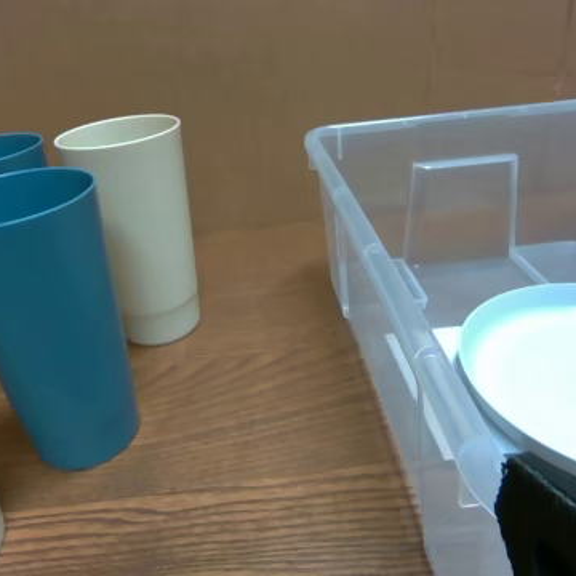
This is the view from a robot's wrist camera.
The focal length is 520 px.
Query: Which gripper side, left or right, should face the blue cup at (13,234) for a sideways push, as the camera sees it?
Result: Left
Query: In which direction, right or left, would the container at (493,200) travel across the frame if it were taken away from the middle?
Result: Right
Query: To centre the blue cup by trimming the frame, which side should I trim, left or right?
Result: Right
